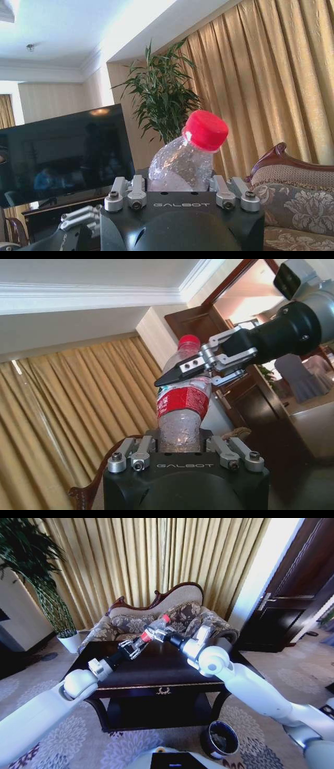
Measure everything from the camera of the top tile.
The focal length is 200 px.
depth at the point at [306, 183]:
1.32 m
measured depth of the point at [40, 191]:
2.28 m
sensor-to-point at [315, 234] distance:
1.14 m
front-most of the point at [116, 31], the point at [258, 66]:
the point at [258, 66]
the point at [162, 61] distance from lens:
2.24 m
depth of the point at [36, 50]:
2.50 m
